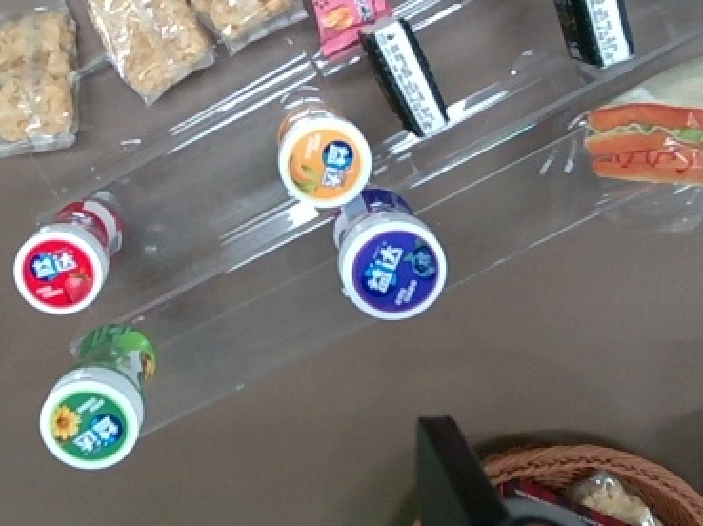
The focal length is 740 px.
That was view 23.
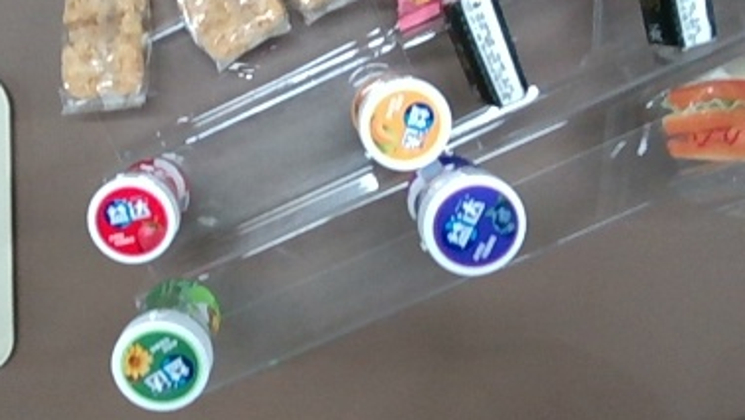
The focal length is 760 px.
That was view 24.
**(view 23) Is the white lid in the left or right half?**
Left

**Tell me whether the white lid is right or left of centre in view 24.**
Left

